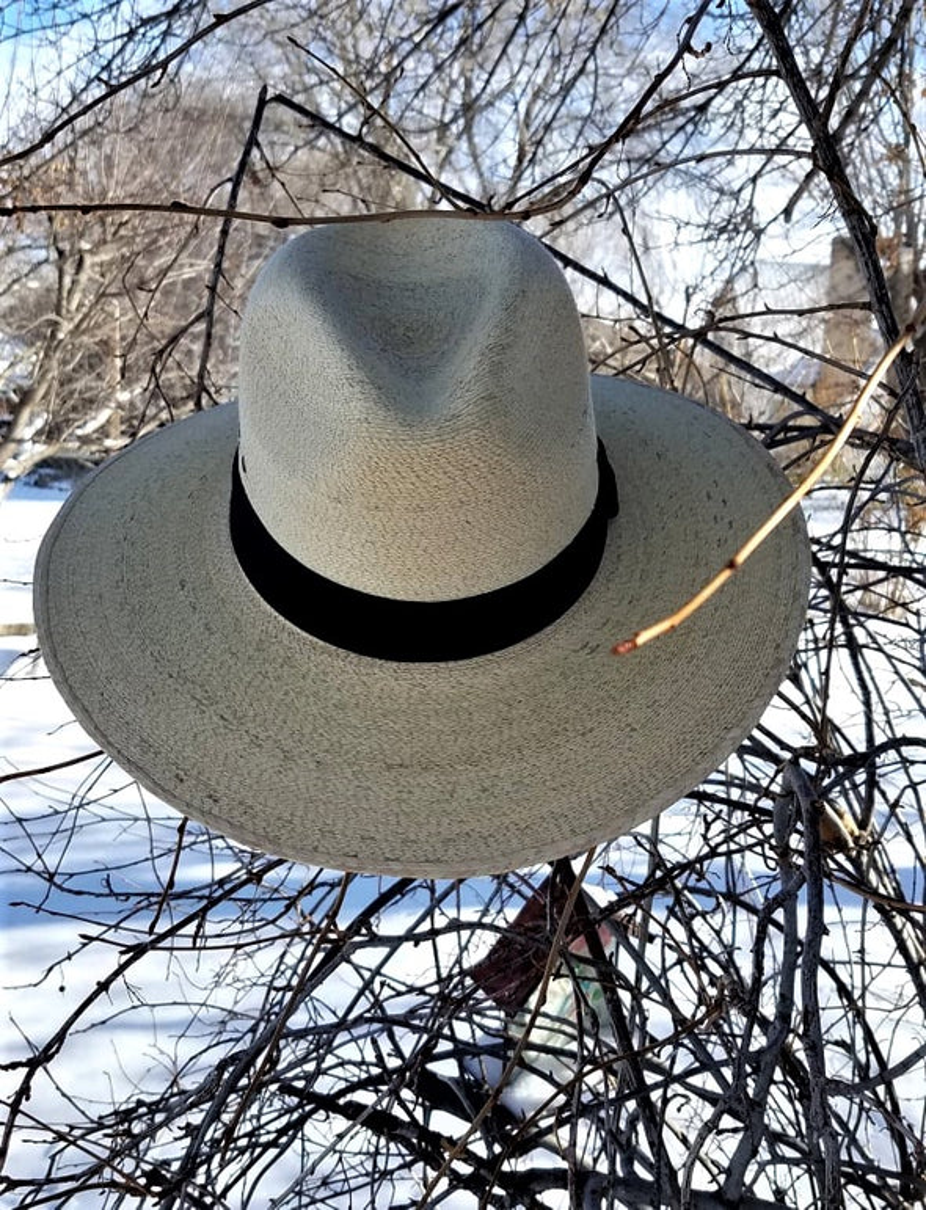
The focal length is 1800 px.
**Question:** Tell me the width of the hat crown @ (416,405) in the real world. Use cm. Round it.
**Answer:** 16 cm

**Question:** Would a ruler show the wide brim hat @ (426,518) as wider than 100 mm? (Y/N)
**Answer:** Y

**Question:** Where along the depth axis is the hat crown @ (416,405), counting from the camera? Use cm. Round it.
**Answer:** 73 cm

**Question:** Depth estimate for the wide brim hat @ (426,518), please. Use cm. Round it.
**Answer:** 73 cm

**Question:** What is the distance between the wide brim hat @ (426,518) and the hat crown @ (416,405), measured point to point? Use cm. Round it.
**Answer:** 5 cm

